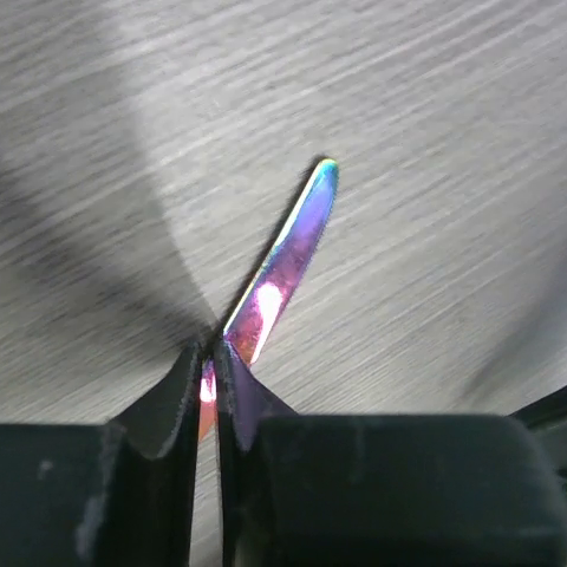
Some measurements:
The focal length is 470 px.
Please check if the fingers are aligned to the iridescent utensil within 10 mm. True or false?

False

How far in front of the tool tip does the iridescent utensil sit along the approach axis, ignoring sideways offset?

11 mm

